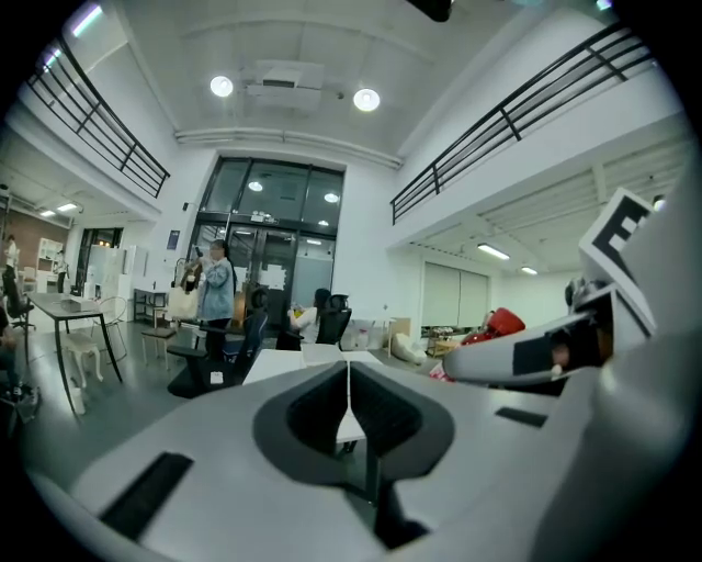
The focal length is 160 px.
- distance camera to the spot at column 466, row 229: 2.70 m
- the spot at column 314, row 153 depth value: 3.49 m
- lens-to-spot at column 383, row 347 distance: 3.47 m
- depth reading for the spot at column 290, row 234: 3.54 m
